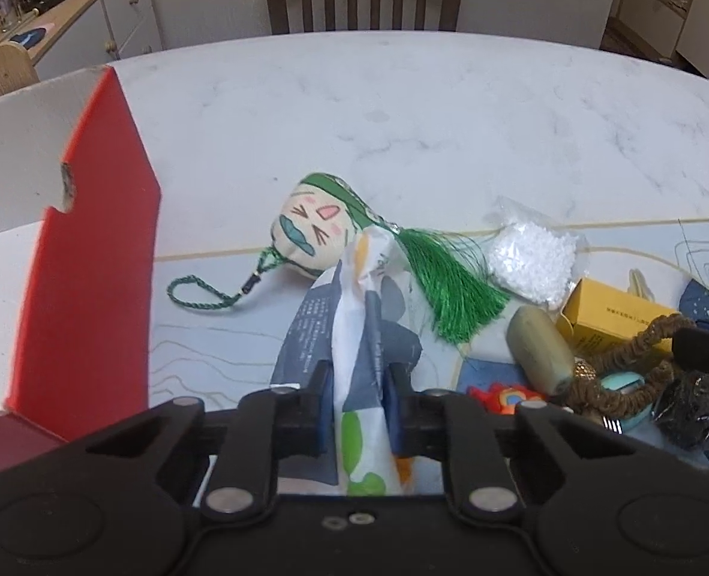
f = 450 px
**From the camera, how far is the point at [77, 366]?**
I'd estimate 14.8 centimeters.

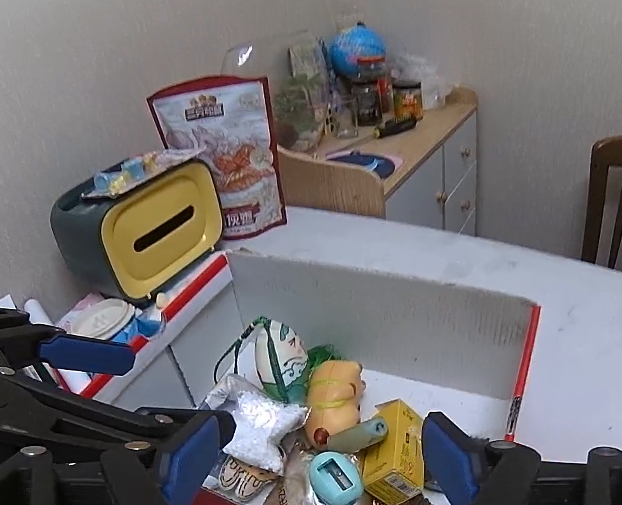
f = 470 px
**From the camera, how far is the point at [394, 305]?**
I'd estimate 37.6 centimeters.

